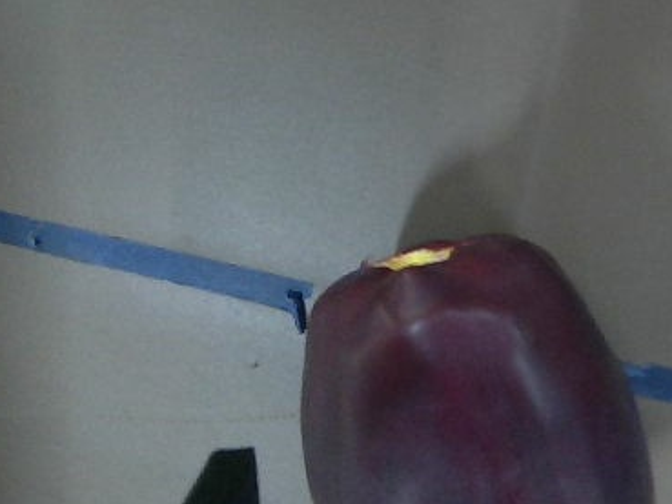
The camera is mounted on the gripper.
Operator: fingers to the red apple how far
Give it in cm.
Robot: about 0.9 centimeters
